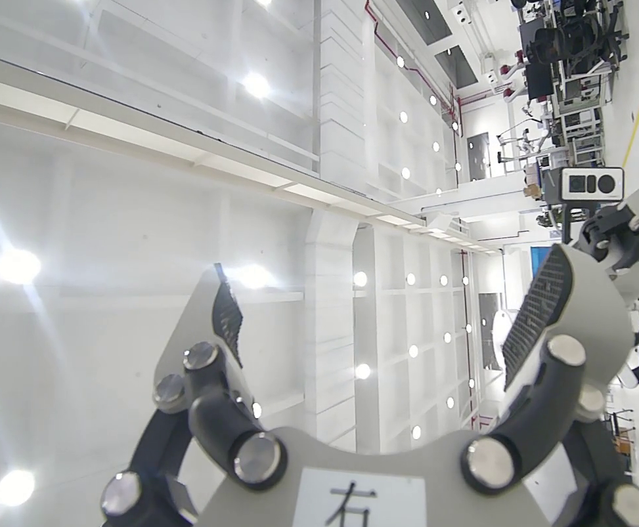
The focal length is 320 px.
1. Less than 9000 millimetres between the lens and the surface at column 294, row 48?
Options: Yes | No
Yes
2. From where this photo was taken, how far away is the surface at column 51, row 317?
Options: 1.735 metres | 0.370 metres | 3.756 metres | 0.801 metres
3.756 metres
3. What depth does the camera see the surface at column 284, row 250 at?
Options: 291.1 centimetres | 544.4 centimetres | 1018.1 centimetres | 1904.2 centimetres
544.4 centimetres
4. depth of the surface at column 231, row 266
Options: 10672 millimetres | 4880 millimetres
4880 millimetres
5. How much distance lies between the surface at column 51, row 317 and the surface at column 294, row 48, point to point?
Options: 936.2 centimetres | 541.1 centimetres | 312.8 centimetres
541.1 centimetres
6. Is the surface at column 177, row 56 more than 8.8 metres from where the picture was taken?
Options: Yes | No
No
